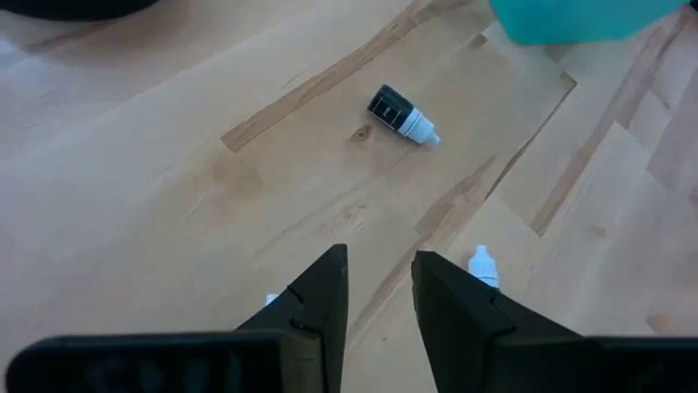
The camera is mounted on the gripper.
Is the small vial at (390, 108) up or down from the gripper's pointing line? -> Go up.
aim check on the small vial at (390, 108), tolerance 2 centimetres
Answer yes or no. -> No
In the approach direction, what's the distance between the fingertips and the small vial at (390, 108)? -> The small vial at (390, 108): 12.2 centimetres.
